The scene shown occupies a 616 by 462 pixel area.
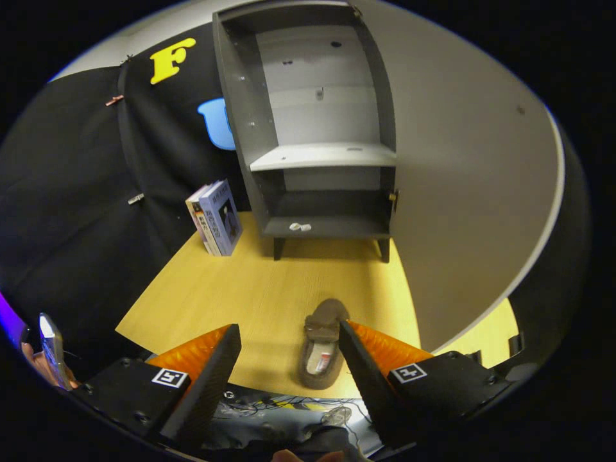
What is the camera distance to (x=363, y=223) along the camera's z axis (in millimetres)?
532

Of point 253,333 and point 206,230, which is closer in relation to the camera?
point 253,333

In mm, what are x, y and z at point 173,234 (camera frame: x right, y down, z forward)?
(-681, 14, 917)

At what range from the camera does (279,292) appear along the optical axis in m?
0.53

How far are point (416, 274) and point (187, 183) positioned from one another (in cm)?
94.8

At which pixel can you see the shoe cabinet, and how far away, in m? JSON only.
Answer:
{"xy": [322, 128], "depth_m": 0.602}

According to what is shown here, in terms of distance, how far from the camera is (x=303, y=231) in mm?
534

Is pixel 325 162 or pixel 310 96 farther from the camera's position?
pixel 310 96

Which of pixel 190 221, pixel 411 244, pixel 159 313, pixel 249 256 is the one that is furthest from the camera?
pixel 190 221

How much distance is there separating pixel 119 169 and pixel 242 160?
28.64 inches

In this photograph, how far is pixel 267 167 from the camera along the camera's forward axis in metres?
0.44

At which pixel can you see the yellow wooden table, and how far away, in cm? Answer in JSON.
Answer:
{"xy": [232, 289], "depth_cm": 54.8}

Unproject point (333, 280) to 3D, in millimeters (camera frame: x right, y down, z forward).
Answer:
(69, 148, 540)

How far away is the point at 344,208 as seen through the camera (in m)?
0.61

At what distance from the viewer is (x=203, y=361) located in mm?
76

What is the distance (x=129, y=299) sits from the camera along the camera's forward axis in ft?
2.29

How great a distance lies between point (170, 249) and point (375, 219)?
1.01 metres

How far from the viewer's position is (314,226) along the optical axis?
548 millimetres

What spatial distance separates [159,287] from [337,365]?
2.039ft
